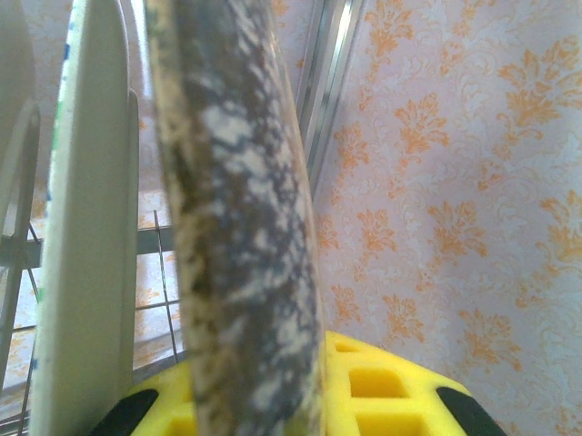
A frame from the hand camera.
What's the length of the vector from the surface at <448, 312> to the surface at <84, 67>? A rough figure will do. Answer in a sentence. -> The Euclidean distance from the surface at <448, 312> to the surface at <84, 67> measures 33 centimeters.
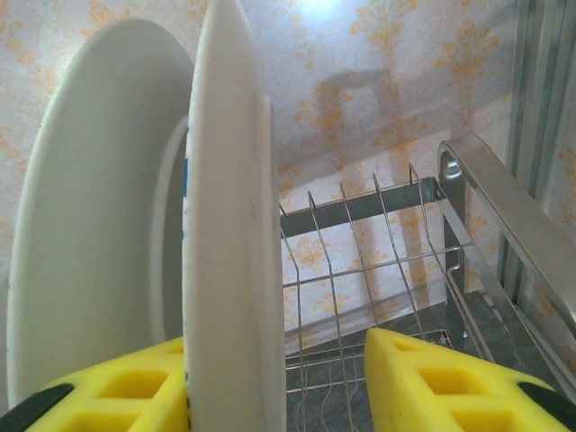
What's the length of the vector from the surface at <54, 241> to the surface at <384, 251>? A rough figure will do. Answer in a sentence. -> The Euclidean distance from the surface at <54, 241> to the surface at <384, 251> measures 46 centimeters.
